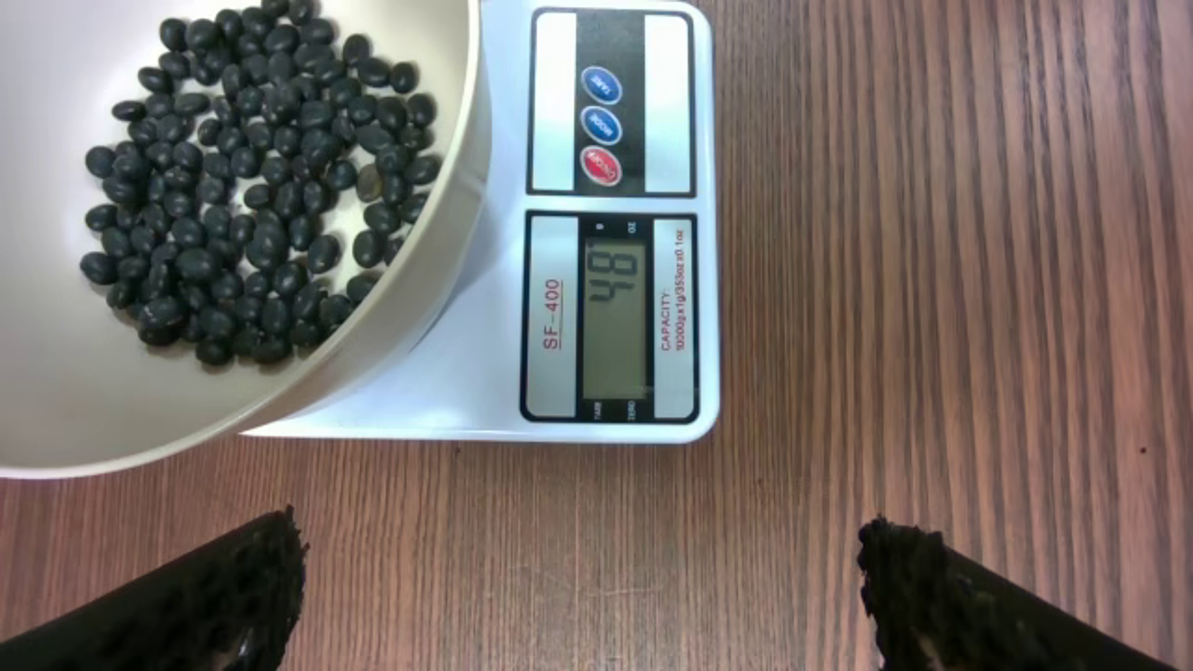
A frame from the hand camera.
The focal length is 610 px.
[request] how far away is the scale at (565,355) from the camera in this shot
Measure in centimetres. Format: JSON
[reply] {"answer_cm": 19.1}
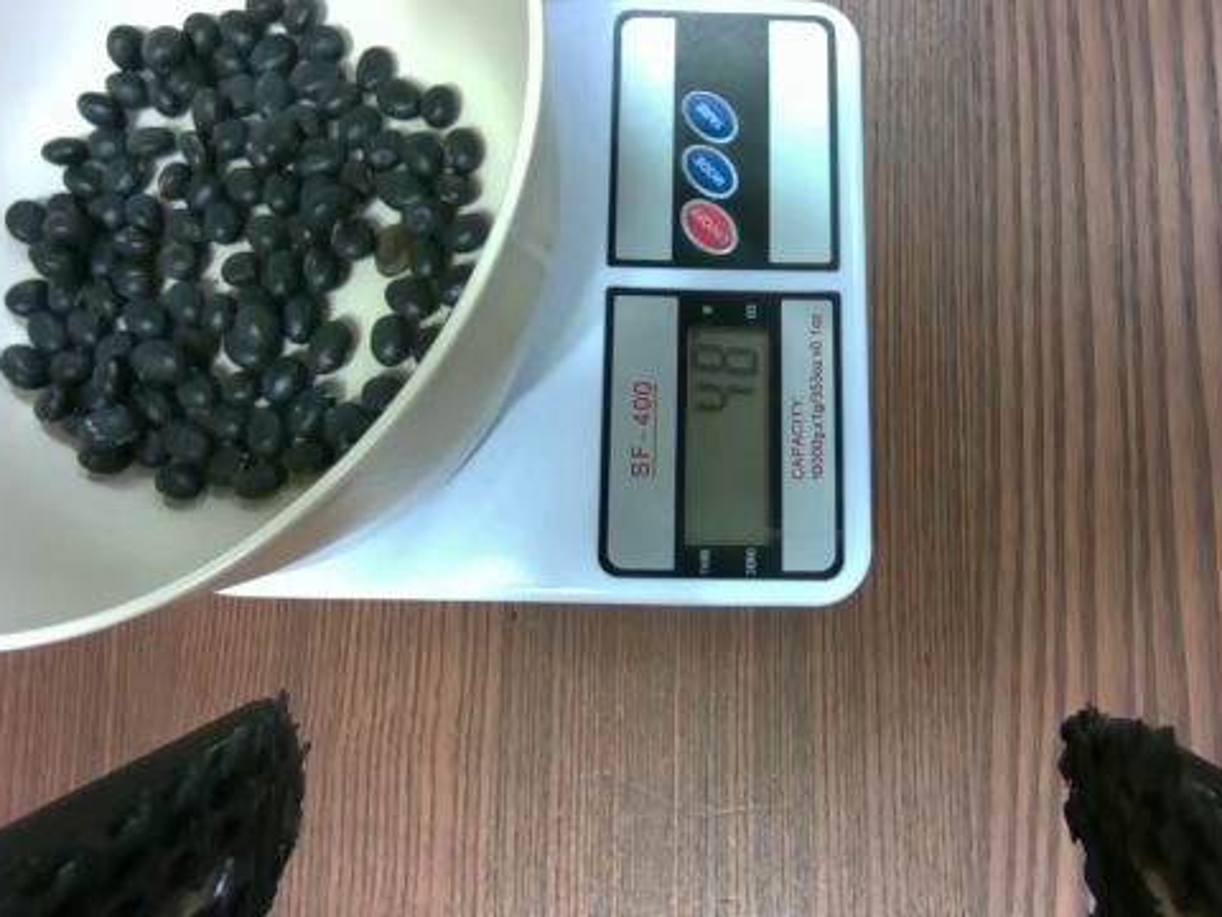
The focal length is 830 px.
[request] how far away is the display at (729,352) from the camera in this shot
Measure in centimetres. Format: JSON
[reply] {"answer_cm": 19.6}
